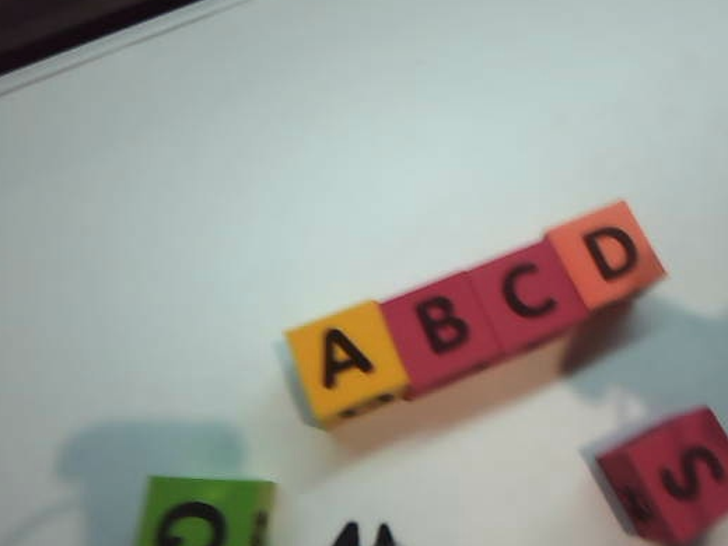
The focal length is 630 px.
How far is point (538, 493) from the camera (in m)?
0.358
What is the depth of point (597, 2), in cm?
46.3
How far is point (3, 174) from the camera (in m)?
0.400
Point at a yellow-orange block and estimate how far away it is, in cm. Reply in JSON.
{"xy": [352, 370], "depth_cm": 32.3}
